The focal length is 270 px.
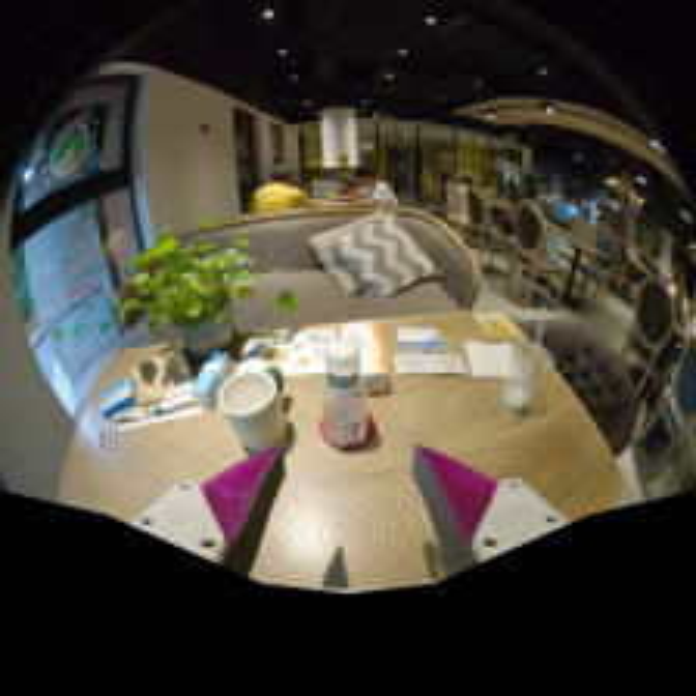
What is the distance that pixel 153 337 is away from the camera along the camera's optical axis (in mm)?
945

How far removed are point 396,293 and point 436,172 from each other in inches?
219.95

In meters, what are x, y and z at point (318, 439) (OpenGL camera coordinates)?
(-0.046, -0.142, -0.401)

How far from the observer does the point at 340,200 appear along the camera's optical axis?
245.9cm

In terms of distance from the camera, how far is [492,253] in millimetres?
3031

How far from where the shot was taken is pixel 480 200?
223.8 centimetres

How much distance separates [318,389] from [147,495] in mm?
370

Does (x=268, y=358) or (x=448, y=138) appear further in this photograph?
(x=448, y=138)

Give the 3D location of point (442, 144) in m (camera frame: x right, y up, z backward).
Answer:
(2.135, 4.588, -4.561)

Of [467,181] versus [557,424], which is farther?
[467,181]

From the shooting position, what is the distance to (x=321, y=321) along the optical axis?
41.75 inches

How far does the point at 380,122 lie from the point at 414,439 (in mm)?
6429

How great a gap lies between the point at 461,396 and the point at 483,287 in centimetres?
243.8

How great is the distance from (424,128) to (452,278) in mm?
5658

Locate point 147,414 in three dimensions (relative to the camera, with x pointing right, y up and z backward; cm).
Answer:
(-40.3, -13.6, -42.0)

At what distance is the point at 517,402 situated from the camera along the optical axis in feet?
1.344

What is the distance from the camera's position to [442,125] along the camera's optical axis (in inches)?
162.53

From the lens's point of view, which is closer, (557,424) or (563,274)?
(557,424)

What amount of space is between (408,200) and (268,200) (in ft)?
14.945

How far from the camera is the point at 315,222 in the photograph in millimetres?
1355

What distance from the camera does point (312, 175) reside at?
3788mm

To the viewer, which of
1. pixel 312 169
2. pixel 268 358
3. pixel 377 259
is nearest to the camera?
pixel 268 358

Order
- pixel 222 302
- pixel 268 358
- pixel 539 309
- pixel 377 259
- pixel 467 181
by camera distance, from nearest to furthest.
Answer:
pixel 222 302
pixel 268 358
pixel 377 259
pixel 539 309
pixel 467 181
